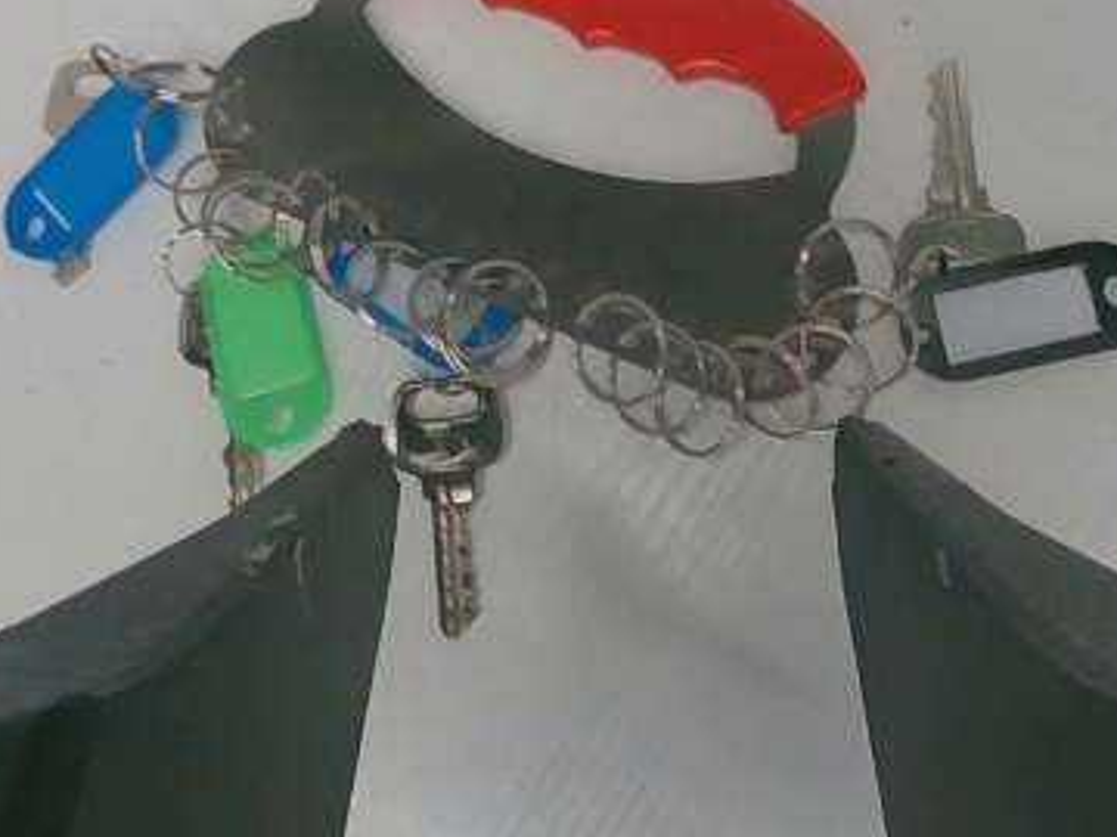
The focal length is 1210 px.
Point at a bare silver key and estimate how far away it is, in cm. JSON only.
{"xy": [451, 426], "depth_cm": 24.9}
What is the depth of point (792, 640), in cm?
23.2
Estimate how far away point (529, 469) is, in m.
0.246
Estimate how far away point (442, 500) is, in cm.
24.7
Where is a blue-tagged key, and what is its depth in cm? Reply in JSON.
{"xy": [119, 137], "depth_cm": 27.0}
